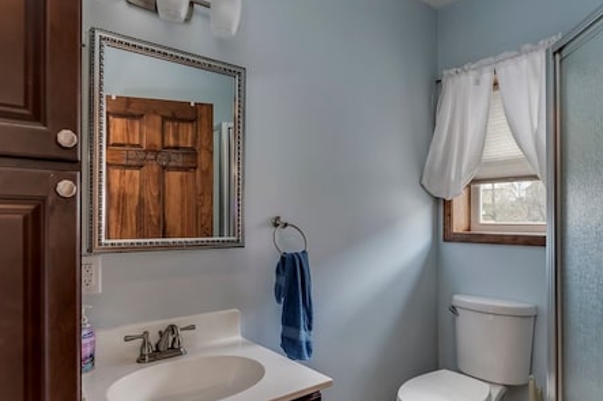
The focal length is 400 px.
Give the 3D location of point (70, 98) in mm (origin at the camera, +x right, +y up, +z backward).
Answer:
(-425, 186, -740)

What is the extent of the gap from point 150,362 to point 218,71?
1059 millimetres

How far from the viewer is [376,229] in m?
2.07

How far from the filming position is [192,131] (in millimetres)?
1483

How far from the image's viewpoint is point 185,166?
146 centimetres

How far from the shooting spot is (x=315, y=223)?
182cm

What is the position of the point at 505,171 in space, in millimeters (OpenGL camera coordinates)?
(1107, 153, -2189)

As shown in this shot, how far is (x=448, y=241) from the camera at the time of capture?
2342 millimetres

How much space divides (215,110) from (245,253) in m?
0.57

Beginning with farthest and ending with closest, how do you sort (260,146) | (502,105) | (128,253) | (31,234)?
1. (502,105)
2. (260,146)
3. (128,253)
4. (31,234)

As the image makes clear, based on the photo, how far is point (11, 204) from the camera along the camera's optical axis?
679 millimetres

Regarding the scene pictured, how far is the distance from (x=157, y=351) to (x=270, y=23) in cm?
134

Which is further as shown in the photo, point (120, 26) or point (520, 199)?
point (520, 199)

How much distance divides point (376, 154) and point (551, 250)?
0.93 m

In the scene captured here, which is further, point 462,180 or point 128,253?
point 462,180

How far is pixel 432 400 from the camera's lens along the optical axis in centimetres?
170

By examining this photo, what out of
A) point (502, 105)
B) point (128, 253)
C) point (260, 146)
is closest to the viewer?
point (128, 253)

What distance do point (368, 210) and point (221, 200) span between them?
2.69 feet

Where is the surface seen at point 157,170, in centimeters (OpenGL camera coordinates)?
(-50, 10, -140)

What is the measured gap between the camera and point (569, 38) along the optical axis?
4.49ft

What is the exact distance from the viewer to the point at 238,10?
57.2 inches

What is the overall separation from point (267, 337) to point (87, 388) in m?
0.71

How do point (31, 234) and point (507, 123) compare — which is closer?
point (31, 234)
